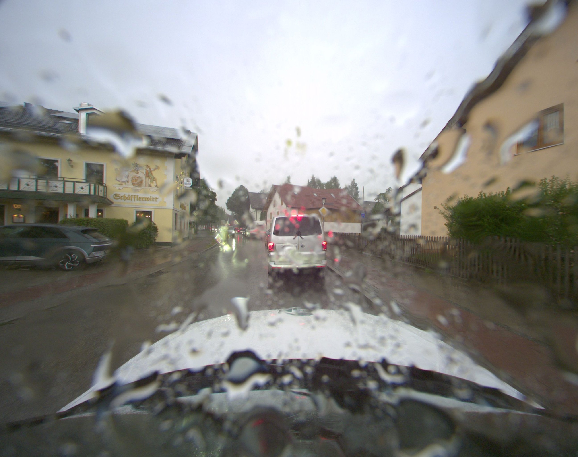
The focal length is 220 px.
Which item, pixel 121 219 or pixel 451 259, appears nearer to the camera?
pixel 451 259

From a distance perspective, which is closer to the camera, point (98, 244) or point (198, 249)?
point (98, 244)

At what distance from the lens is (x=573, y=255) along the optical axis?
11.3ft

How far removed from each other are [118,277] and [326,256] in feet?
22.3

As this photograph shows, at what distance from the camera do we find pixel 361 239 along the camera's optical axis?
1164 centimetres

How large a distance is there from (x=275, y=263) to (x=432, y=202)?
28.1 feet

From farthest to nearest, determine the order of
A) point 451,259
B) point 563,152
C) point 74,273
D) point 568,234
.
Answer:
point 74,273
point 563,152
point 451,259
point 568,234

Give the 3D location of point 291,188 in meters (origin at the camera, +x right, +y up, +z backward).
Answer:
(-0.28, 7.21, -40.72)

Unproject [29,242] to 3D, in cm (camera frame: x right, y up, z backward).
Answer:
(-889, -52, -731)

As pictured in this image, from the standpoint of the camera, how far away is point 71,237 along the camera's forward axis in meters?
7.75

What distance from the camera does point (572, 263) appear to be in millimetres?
3491

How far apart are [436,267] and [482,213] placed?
205 centimetres

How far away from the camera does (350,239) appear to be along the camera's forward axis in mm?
13157

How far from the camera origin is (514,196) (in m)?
4.52

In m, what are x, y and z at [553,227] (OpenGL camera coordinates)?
(4.55, -0.01, -3.78)

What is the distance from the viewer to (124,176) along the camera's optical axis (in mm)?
14768

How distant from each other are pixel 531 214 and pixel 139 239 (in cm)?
1674

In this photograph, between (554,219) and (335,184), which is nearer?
(554,219)

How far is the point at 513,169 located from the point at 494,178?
24.1 inches

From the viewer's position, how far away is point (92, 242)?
800 cm

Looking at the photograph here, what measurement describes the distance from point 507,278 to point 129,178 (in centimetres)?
1926

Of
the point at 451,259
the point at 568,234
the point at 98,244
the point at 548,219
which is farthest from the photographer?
the point at 98,244

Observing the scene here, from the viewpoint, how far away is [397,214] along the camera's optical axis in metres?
23.9
